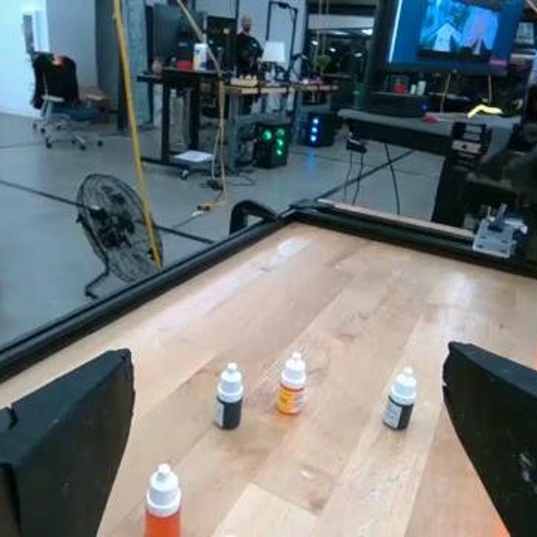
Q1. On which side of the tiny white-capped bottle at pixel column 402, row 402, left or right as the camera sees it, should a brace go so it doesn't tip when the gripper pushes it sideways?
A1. right

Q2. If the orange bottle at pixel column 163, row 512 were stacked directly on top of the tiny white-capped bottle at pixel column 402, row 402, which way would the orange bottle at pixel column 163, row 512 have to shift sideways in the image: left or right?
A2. right

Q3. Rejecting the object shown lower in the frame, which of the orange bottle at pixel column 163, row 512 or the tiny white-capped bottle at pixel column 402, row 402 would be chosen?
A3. the tiny white-capped bottle

